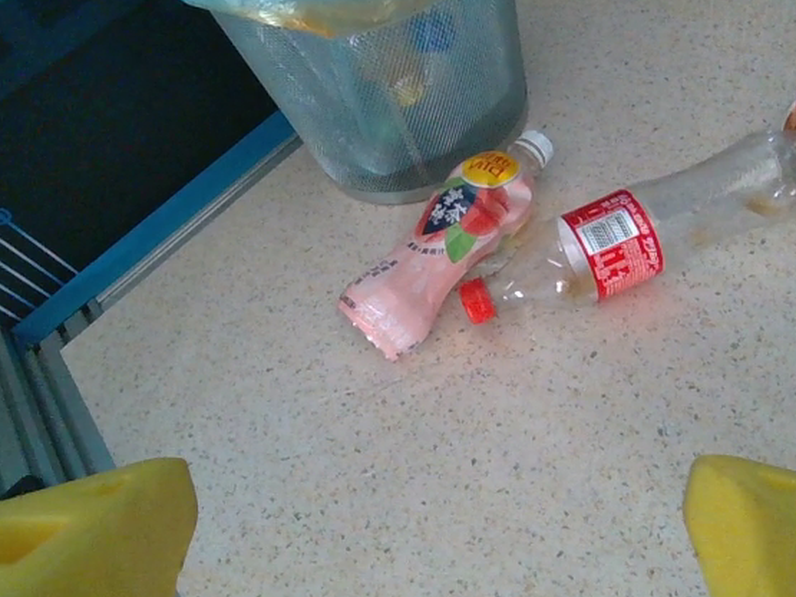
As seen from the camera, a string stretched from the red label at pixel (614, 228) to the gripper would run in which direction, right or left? Left
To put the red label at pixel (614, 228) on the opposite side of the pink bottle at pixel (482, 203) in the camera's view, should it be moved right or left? Left
